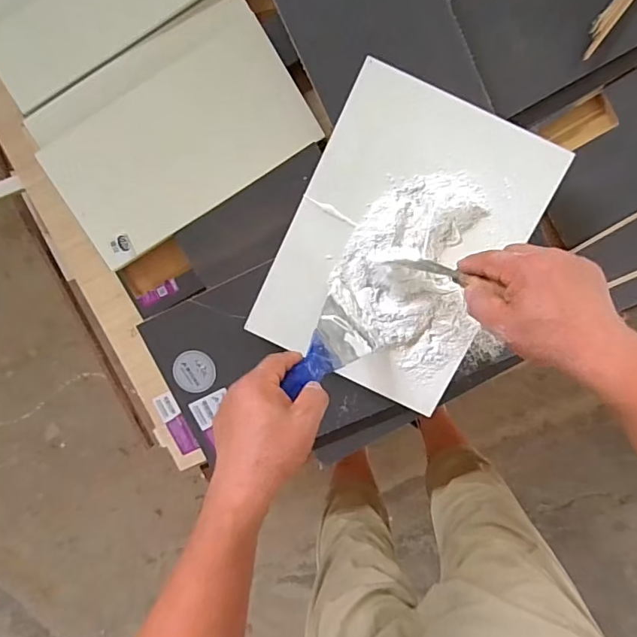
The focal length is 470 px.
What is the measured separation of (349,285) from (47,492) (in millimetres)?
1114

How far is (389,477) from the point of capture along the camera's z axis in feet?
4.022

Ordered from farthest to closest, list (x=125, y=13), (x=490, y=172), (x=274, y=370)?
1. (x=125, y=13)
2. (x=490, y=172)
3. (x=274, y=370)

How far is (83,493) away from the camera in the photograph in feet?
3.982

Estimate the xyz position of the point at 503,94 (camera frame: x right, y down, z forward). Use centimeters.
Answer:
(24.2, -29.4, 60.4)

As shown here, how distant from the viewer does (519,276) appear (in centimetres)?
36.0

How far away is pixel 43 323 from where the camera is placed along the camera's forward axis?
3.810ft

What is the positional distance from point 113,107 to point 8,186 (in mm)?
278

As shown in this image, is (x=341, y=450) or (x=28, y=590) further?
(x=28, y=590)

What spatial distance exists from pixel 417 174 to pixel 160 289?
15.11 inches

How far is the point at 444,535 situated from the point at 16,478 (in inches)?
42.56

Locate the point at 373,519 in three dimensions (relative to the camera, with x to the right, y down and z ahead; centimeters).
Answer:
(9.5, 34.7, 83.3)

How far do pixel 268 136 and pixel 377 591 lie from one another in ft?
2.051

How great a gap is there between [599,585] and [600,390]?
1.258 metres

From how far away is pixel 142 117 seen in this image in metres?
0.577

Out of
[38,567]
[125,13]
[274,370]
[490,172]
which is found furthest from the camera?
[38,567]

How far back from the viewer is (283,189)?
63.0 cm

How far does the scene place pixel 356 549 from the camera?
0.722 meters

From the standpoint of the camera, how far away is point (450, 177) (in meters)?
0.549

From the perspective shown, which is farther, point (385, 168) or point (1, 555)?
point (1, 555)

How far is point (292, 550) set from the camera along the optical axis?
1286mm

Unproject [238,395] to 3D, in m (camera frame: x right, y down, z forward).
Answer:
(-0.067, 0.064, 0.393)

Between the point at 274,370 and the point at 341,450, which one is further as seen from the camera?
the point at 341,450
